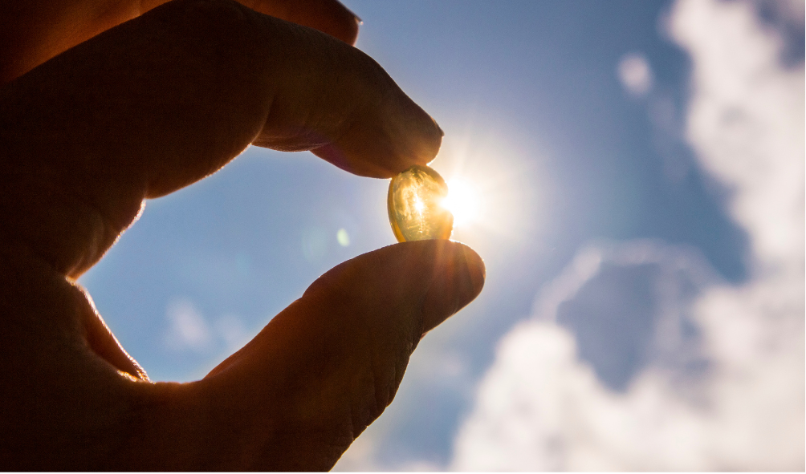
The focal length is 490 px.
What depth would a depth sensor at the camera report for the golden capsule located at <418, 205>? A rough figure will do.
8 centimetres
What depth would a depth sensor at the camera report for the point at <14, 4>? A rough figure will do.
6 centimetres
What depth would a depth sensor at the camera report for the point at <163, 53>? A rough figure will do.
5 centimetres
